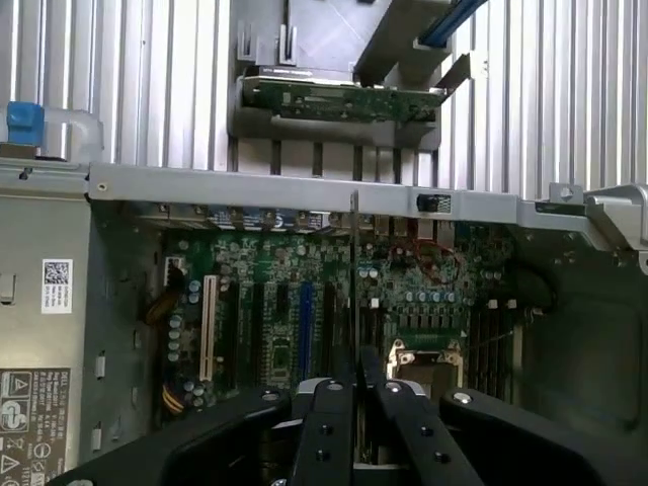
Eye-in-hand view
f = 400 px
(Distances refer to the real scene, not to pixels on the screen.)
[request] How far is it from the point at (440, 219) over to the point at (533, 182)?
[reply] 0.271m.
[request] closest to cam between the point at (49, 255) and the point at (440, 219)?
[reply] The point at (49, 255).
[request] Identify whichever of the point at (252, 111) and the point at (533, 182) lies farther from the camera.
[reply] The point at (533, 182).
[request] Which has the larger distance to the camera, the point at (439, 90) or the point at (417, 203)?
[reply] The point at (439, 90).
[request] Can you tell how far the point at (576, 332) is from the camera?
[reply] 0.318m.
